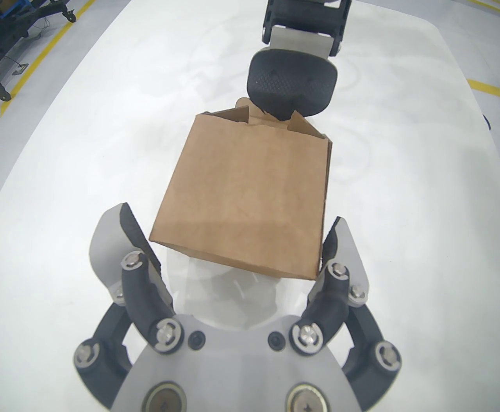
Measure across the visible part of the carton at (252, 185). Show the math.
Actual span ≈ 8.4 cm
Edge pixels: (175, 166), (325, 203)
Apparent span = sqrt((325 - 175)^2 + (203 - 166)^2) = 154 px
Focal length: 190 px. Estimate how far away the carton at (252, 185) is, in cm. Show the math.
Depth = focal length * actual span / apparent span = 190 * 8.4 / 154 = 10.4 cm
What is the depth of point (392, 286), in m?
0.16
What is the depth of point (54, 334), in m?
0.14
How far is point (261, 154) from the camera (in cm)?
10.8
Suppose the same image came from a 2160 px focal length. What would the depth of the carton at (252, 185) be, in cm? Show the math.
Depth = focal length * actual span / apparent span = 2160 * 8.4 / 154 = 117.8 cm
